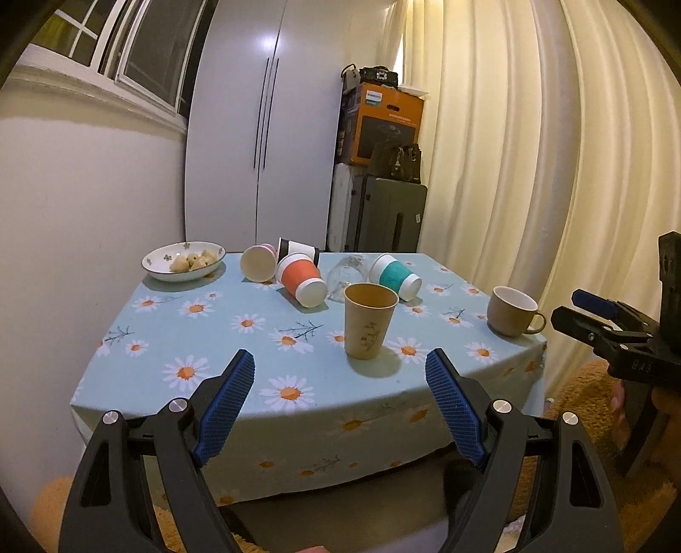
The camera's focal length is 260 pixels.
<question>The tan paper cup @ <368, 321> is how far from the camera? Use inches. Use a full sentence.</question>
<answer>From where the picture was taken, the tan paper cup @ <368, 321> is about 12.3 inches away.</answer>
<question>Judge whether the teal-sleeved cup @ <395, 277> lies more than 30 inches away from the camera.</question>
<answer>No.</answer>
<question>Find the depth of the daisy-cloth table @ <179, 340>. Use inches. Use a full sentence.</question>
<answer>The daisy-cloth table @ <179, 340> appears at a camera distance of 12.6 inches.</answer>
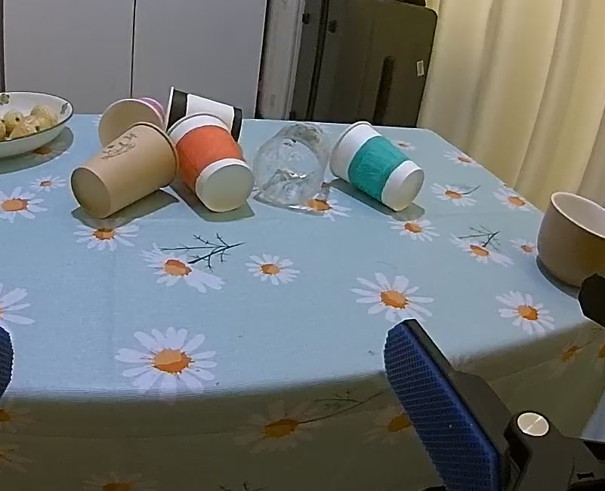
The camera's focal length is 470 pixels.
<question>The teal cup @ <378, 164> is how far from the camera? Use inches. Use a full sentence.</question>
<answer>From where the picture was taken, the teal cup @ <378, 164> is about 19.5 inches away.</answer>
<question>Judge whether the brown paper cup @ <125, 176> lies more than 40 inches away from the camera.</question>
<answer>No.</answer>
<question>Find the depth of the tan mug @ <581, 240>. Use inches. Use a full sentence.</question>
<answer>The tan mug @ <581, 240> appears at a camera distance of 15.8 inches.</answer>
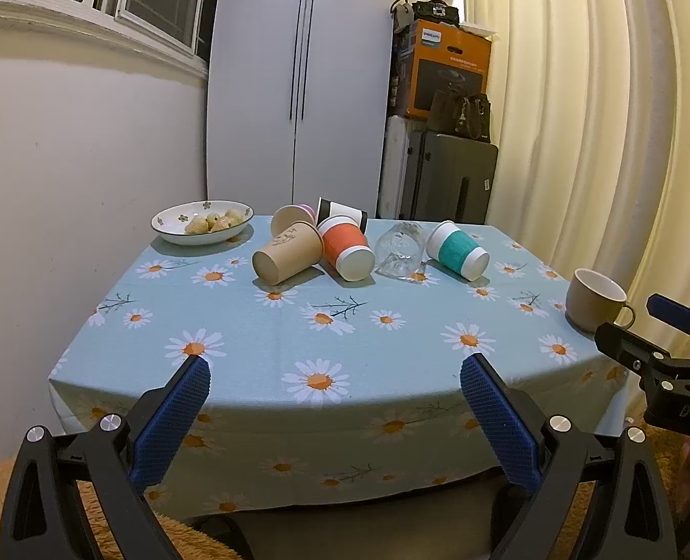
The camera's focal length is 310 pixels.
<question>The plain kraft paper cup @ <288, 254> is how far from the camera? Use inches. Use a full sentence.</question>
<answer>From where the picture was taken, the plain kraft paper cup @ <288, 254> is about 16.1 inches away.</answer>
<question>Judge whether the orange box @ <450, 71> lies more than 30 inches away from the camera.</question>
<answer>Yes.</answer>
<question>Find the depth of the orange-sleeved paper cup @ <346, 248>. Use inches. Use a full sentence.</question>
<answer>The orange-sleeved paper cup @ <346, 248> appears at a camera distance of 17.0 inches.</answer>
